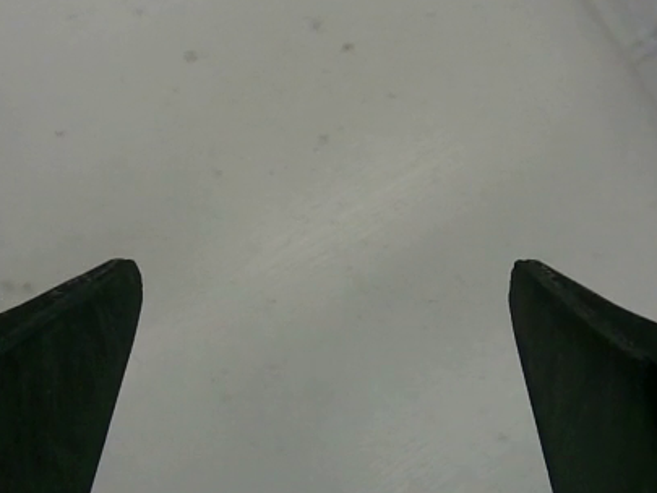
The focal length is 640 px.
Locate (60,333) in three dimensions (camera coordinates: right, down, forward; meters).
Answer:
(-0.047, 0.015, 0.114)

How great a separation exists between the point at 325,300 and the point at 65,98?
21.1 centimetres

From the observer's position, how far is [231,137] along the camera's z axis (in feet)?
1.374

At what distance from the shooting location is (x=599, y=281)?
0.455m

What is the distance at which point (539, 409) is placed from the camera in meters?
0.131

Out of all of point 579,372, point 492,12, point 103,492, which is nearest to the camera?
point 579,372

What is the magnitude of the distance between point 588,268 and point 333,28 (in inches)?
9.93

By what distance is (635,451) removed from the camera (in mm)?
88

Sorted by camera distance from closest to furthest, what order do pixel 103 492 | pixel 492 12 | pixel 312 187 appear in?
pixel 103 492 < pixel 312 187 < pixel 492 12

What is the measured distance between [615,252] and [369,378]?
0.207 m

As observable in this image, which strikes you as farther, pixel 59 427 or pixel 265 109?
pixel 265 109

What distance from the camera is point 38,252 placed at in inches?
15.22

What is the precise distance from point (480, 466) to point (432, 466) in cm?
3.3

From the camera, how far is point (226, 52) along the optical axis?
42.7 cm

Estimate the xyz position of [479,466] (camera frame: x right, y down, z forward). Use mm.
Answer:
(99, 143, 419)

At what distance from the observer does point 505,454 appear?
423 mm

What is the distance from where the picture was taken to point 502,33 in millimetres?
470

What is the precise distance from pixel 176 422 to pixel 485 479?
0.660 feet

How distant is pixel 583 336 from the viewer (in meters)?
0.105

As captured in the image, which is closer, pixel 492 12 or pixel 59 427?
pixel 59 427

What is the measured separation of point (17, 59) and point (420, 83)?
0.271 meters

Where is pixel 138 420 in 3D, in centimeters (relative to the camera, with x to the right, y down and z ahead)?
(-11.2, 10.3, 38.5)

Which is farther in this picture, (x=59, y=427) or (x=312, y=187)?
(x=312, y=187)
